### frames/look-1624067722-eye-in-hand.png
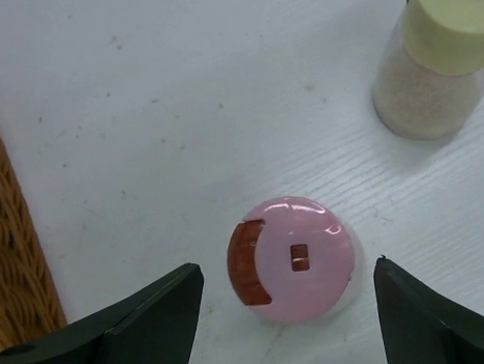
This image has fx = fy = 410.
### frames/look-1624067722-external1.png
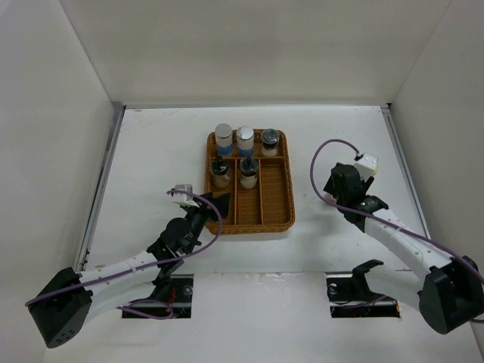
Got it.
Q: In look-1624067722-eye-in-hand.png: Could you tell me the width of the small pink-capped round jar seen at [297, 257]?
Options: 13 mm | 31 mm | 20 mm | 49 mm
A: 49 mm
